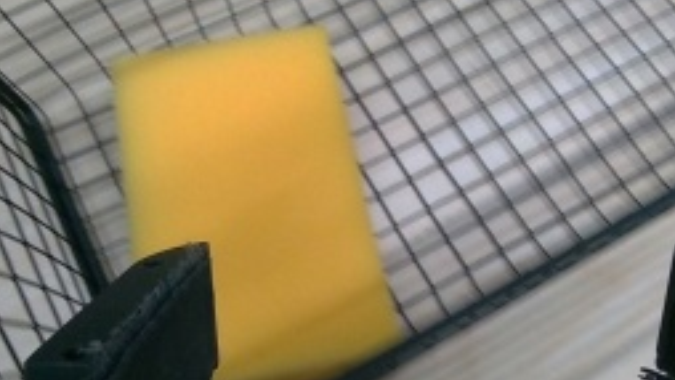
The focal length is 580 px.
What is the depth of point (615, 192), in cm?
20.8
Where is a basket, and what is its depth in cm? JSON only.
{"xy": [585, 59], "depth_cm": 22.3}
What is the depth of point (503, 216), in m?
0.205
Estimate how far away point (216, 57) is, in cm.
19.3
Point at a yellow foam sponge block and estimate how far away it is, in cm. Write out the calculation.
Pixel: (240, 176)
Endpoints: (133, 241), (360, 185)
Size in pixels = sqrt((360 - 133)^2 + (241 - 185)^2) = 234 px
Actual size: about 7.1 cm
Distance from the camera = focal length * actual size / size in pixels = 580 * 7.1 / 234 = 17.6 cm
